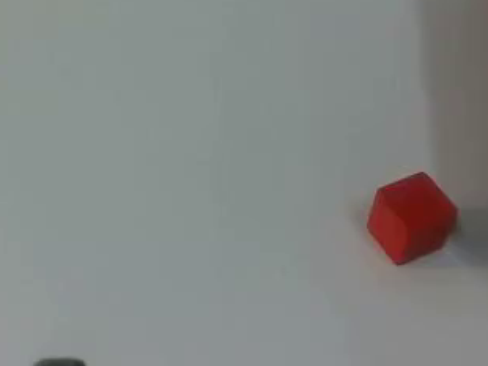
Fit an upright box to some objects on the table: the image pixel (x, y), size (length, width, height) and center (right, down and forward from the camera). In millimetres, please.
red cube: [411, 216], [31, 31, 30], [79, 20, 492] mm

